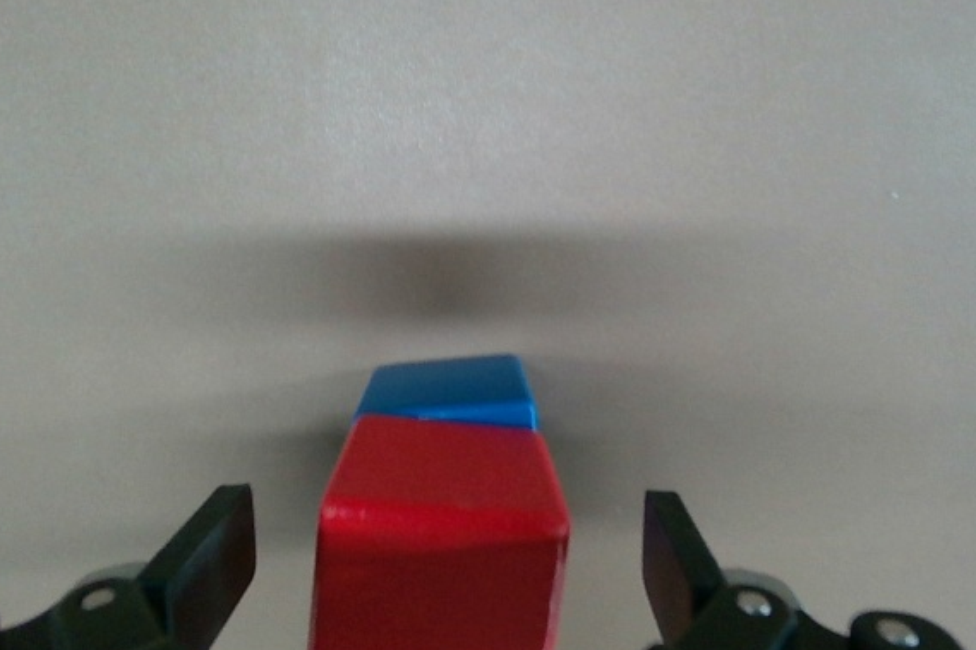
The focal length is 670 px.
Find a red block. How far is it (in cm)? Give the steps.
Position in the image: (443, 518)
Endpoints: (317, 541), (564, 561)
Size in the image = sqrt((564 - 317)^2 + (561 - 541)^2) = 248 px
Actual size ≈ 4.8 cm
Distance from the camera = focal length * actual size / size in the image = 670 * 4.8 / 248 = 13.0 cm
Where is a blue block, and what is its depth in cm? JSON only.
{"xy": [469, 390], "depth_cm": 19.2}
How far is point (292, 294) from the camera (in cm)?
21.7
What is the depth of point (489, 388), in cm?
19.3
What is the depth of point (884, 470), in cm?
23.8
